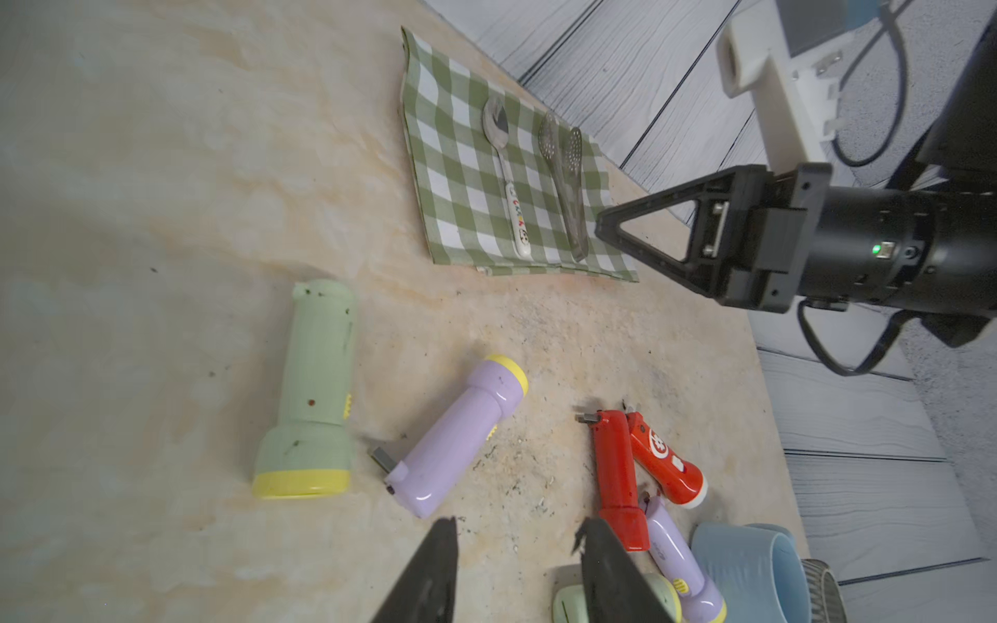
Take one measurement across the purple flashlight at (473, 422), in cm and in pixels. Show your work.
True size ~ 12.6 cm
Opposite edges: (390, 492), (526, 379)
Apparent size = sqrt((526 - 390)**2 + (492 - 379)**2) = 177 px
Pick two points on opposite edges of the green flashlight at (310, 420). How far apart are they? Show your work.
True size ~ 11.8 cm
Opposite edges: (297, 498), (336, 280)
Apparent size = sqrt((336 - 297)**2 + (498 - 280)**2) = 221 px
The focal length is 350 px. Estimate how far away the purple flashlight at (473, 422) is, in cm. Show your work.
Distance from the camera = focal length * true size / apparent size = 350 * 12.6 / 177 = 24.9 cm
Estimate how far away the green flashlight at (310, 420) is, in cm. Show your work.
Distance from the camera = focal length * true size / apparent size = 350 * 11.8 / 221 = 18.7 cm
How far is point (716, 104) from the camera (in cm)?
53.9
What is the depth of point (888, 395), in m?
0.613
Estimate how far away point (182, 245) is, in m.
0.201
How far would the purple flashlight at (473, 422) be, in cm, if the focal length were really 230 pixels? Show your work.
Distance from the camera = focal length * true size / apparent size = 230 * 12.6 / 177 = 16.4 cm
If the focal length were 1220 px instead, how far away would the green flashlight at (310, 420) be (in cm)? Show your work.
Distance from the camera = focal length * true size / apparent size = 1220 * 11.8 / 221 = 65.1 cm
